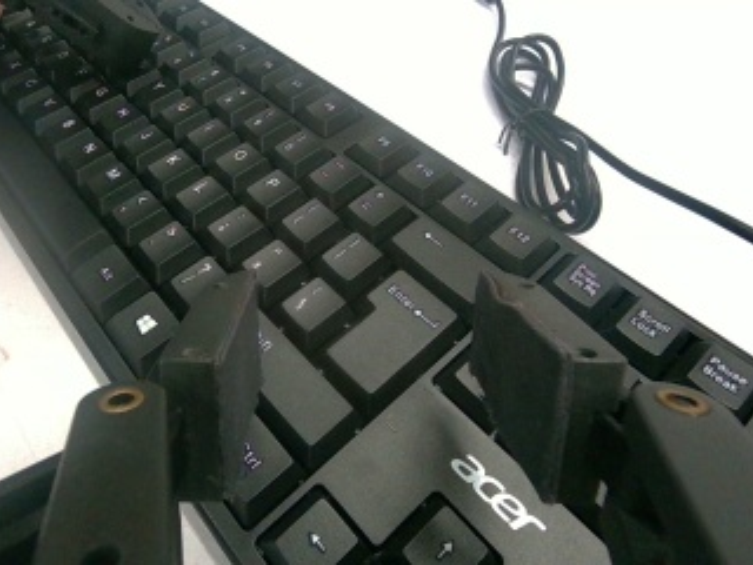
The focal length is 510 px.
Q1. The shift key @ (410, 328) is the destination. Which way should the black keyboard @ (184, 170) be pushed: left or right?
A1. Right

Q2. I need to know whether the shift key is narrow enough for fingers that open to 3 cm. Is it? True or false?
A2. True

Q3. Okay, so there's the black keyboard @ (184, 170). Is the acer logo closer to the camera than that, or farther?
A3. Closer

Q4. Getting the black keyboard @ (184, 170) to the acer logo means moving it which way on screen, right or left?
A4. Right

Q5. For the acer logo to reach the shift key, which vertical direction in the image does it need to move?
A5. Up

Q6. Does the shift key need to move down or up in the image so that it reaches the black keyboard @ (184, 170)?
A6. Up

